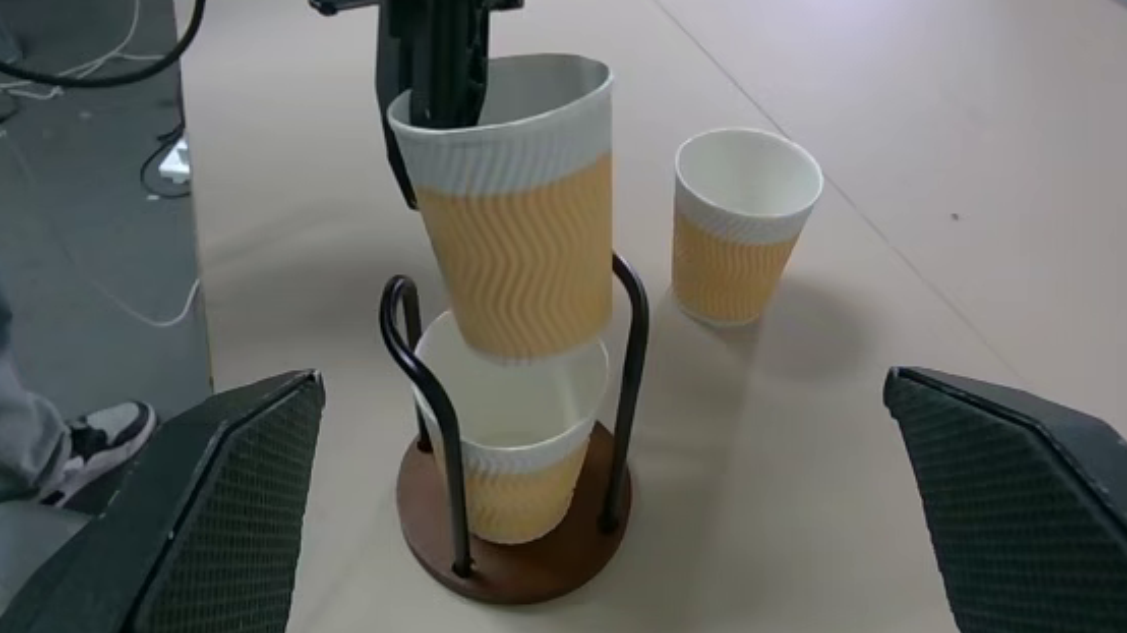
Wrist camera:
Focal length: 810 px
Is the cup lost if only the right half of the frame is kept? no
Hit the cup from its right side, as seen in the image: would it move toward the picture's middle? yes
